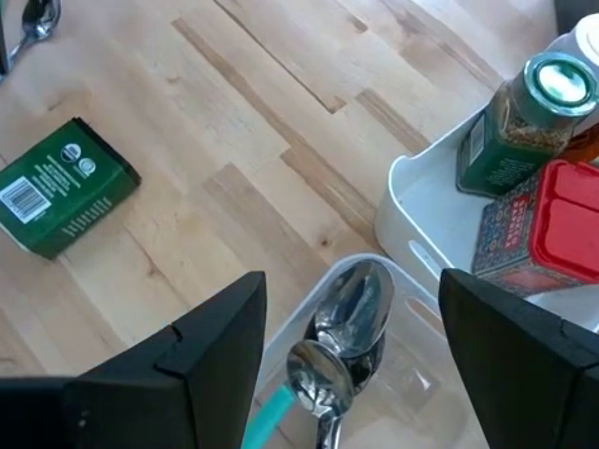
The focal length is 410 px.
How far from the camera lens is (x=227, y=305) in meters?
0.084

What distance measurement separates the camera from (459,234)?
0.298m

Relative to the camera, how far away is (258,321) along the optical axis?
0.301ft

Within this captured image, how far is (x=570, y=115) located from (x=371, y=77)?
174 millimetres

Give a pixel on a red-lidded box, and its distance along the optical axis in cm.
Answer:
(555, 225), 21.4 cm

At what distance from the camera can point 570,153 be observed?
0.847ft

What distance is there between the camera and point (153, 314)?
278 mm

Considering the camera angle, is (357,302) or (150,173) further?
(150,173)

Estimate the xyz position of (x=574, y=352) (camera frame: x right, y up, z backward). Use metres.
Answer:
(0.044, -0.021, -0.063)

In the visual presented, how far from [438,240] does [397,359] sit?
90 mm

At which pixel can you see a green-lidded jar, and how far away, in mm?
(516, 124), 230 mm

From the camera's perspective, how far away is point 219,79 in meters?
0.338

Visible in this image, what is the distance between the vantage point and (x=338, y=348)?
21.4 centimetres

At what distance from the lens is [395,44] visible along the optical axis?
1.172 ft

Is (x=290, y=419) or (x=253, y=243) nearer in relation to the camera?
(x=290, y=419)

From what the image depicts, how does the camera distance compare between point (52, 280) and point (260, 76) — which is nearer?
point (52, 280)

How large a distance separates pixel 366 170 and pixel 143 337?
19.7 cm

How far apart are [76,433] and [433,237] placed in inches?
11.21

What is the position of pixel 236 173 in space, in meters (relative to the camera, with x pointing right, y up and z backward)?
(-0.047, 0.038, -0.312)
